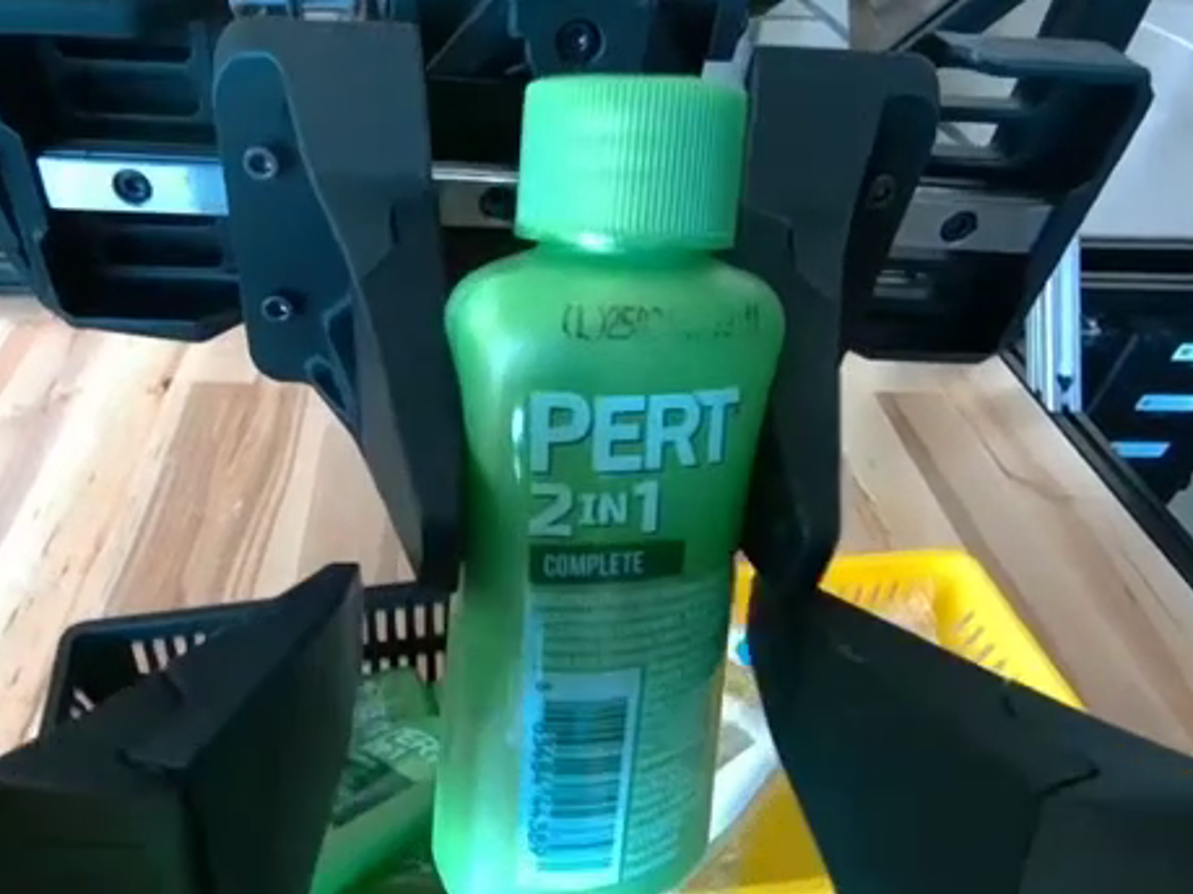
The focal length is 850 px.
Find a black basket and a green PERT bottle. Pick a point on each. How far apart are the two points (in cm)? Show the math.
Black basket: at (118, 648), depth ≈ 28.3 cm
Green PERT bottle: at (614, 333), depth ≈ 8.1 cm
Offset in the image plane ≈ 15.4 cm
Depth offset = 28.3 − 8.1 = 20.2 cm
Total distance = √(offset in the image plane² + depth offset²) = √(15.4² + 20.2²) = 25.4 cm
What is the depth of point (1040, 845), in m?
0.057
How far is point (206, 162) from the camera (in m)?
0.140
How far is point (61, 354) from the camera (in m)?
0.489
